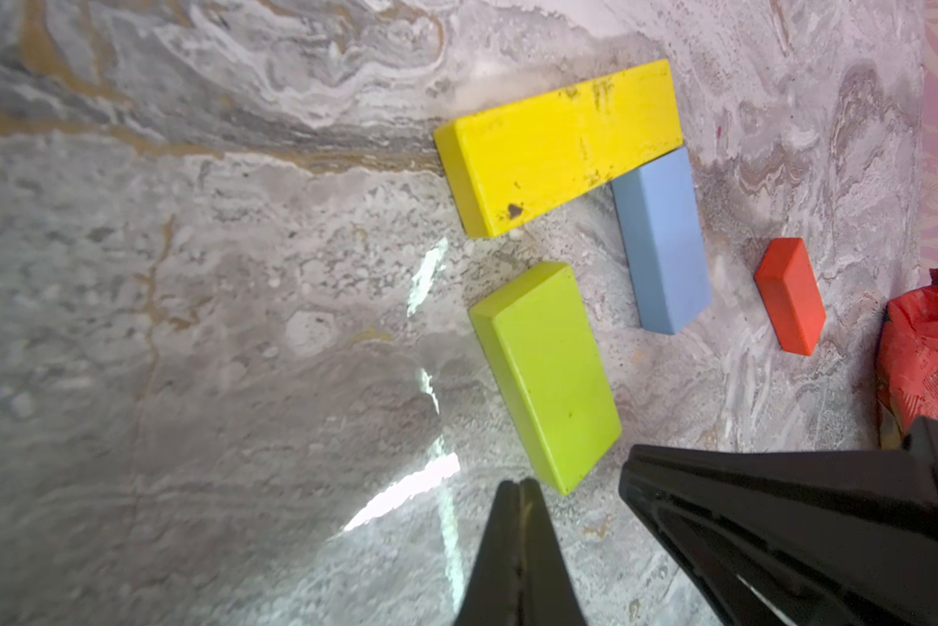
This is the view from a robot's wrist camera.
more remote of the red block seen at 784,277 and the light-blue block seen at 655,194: The red block
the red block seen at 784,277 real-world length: 0.066 meters
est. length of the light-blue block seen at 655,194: 0.059 meters
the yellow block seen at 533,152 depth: 0.107 meters
